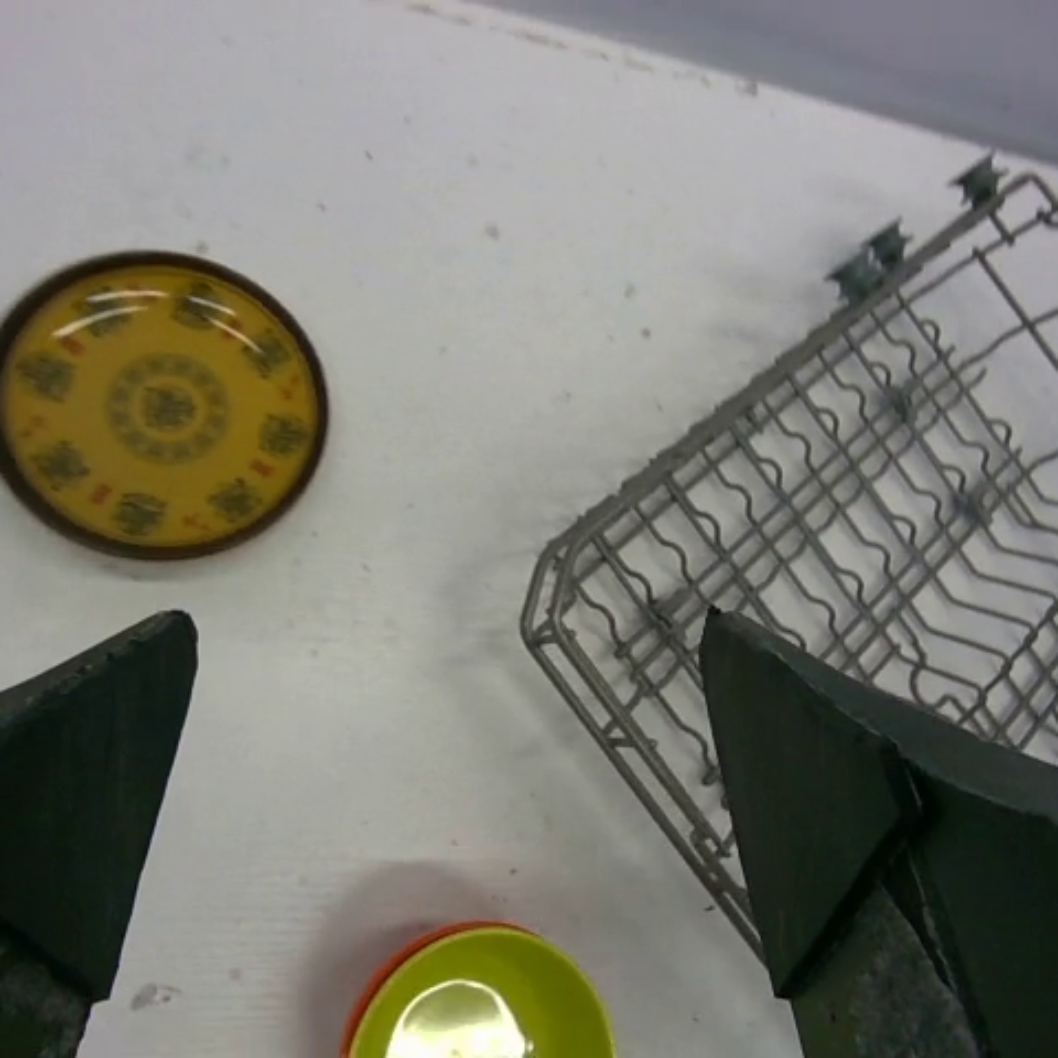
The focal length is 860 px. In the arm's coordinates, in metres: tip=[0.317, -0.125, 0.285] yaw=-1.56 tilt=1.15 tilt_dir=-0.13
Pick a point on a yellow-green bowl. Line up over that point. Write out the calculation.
Yellow-green bowl: pixel (486, 990)
Going straight down, the gripper lands at: (285, 748)
Gap right in the image ≈ 0.094 m
Gap up in the image ≈ -0.106 m
Image right, in the arm's axes = (cos(yaw), sin(yaw)) = (cos(-1.56), sin(-1.56)) = (0.011, -1.000)
Image up, in the arm's axes = (-sin(yaw), cos(yaw)) = (1.000, 0.011)
Move = gap right * image right + gap up * image up = 0.094 * (0.011, -1.000) + (-0.106) * (1.000, 0.011) = (-0.105, -0.095) m
Goal = tip + move = (0.317, -0.125) + (-0.105, -0.095) = (0.212, -0.220) m
Distance to move = sqrt((-0.105)^2 + (-0.095)^2) = 0.142 m
Already lined up (within 0.02 m)? 0.142 >= 0.02, so no
